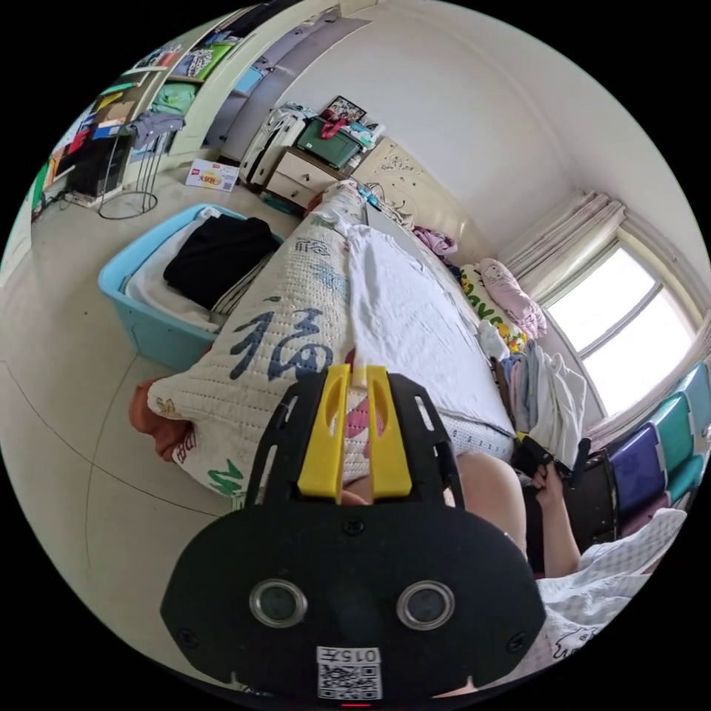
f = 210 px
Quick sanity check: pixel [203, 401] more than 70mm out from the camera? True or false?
true
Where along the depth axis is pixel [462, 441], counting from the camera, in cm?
28.9cm
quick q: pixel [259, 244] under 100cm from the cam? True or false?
true
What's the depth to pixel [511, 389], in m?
0.610m
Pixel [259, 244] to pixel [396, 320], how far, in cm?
52.0cm
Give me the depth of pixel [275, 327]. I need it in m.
0.184m
